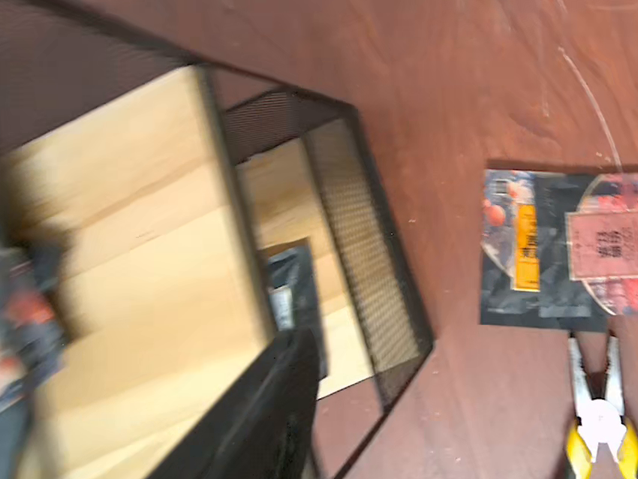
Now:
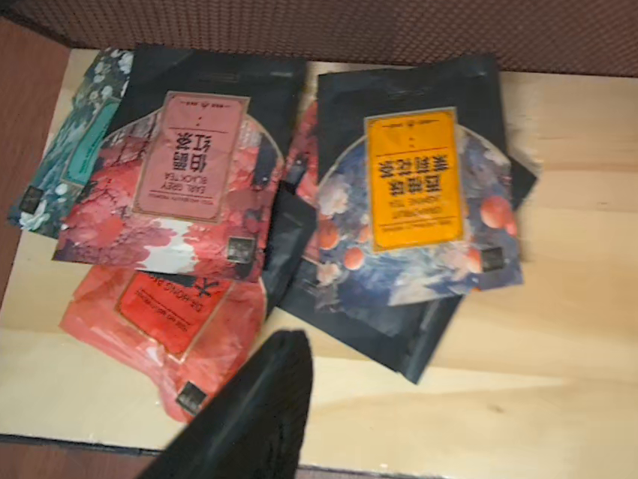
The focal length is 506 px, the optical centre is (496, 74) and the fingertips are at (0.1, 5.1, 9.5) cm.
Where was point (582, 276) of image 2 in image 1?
[148, 319]
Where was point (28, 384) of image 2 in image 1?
out of view
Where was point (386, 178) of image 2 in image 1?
out of view
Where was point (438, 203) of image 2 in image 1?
out of view
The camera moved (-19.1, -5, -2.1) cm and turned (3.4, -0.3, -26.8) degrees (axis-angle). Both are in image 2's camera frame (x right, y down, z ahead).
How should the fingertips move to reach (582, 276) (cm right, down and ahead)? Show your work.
Match in image 1: (148, 319)
Lens distortion: small
Corrected for the turn = (148, 319) rotated by (-3.4, 0.3, 26.8) degrees = (64, 167)
Shift in x = 64 - 582 = -518 px
Pixels from centre = 64 - 496 = -432 px
Depth = (focal length * move right - pixels from centre * move ahead) / shift = (506 * (-19.1) - (-432) * (-2.1)) / (-518) = (-9664.6 - 907.2) / (-518) = -10571.8 / (-518) = 20.4 cm
Right of the camera ≈ 3.5 cm
Down from the camera ≈ 7.7 cm
From the fingertips = (right, down, depth) - fingertips = (3.5, 7.7, 20.4) - (0.1, 5.1, 9.5) = (3.4, 2.6, 10.9) cm
If I closed now, would that point be between the fingertips? no
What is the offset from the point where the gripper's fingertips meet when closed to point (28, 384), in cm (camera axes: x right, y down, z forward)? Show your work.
Match in image 1: out of view, so can't triangulate
Estimated depth ≈ 20.1 cm
Right of the camera ≈ -18.6 cm
Down from the camera ≈ 11.6 cm
From the fingertips = (right, down, depth) - fingertips = (-18.6, 11.6, 20.1) - (0.1, 5.1, 9.5) = (-18.7, 6.5, 10.6) cm
If I closed now, would that point be between the fingertips? no
